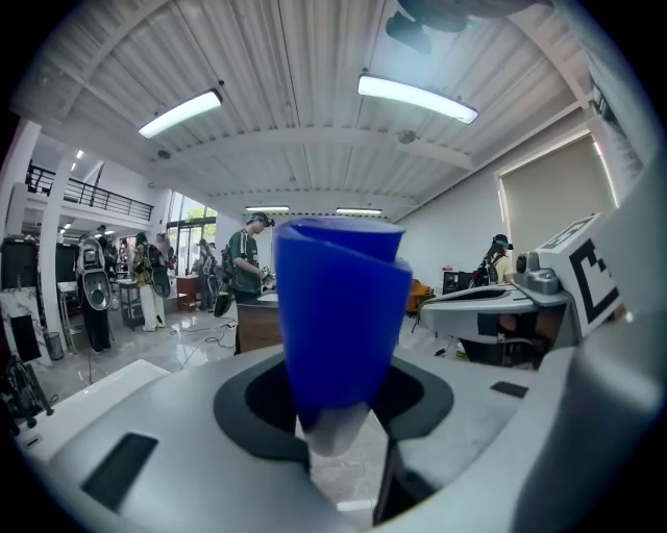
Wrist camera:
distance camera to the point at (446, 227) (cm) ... 293.0
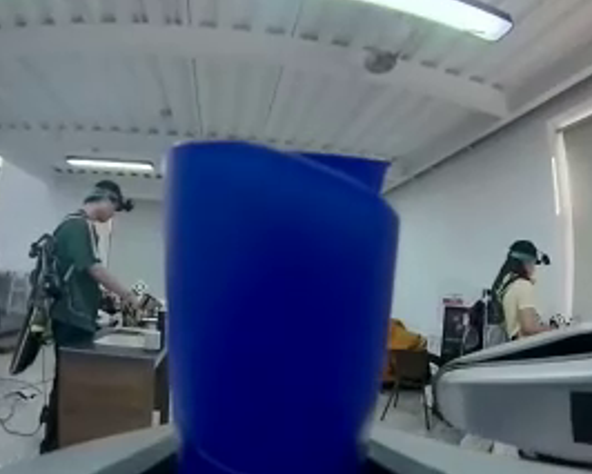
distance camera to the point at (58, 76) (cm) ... 257.5
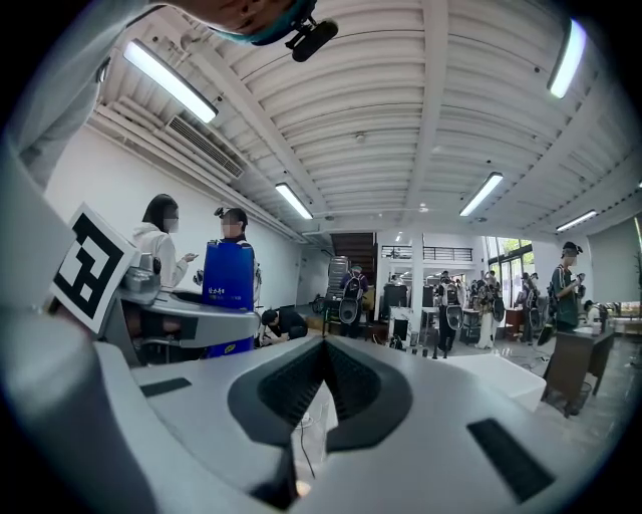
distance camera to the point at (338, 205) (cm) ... 325.6
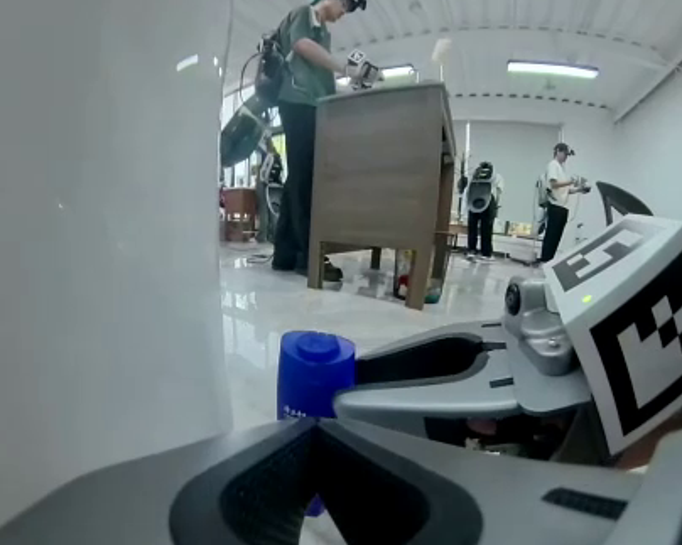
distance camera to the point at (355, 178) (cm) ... 88.4
